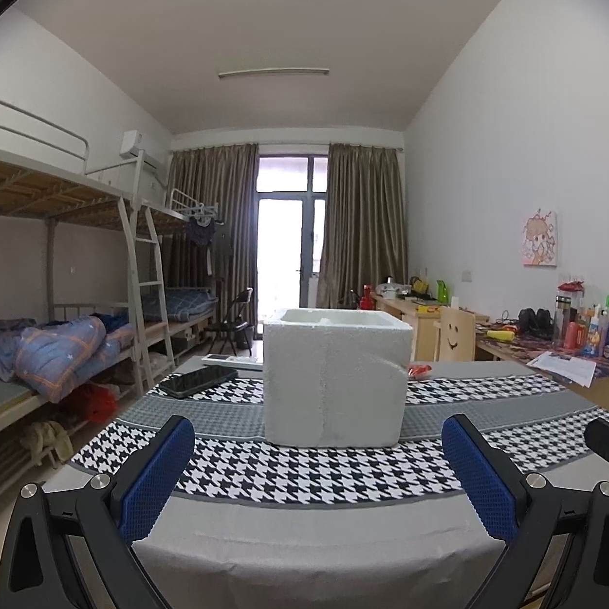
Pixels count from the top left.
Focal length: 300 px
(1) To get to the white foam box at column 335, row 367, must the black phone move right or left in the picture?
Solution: right
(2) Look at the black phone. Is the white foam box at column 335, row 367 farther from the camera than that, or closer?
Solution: closer
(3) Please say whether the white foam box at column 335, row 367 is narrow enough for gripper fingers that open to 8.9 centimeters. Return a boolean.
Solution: false
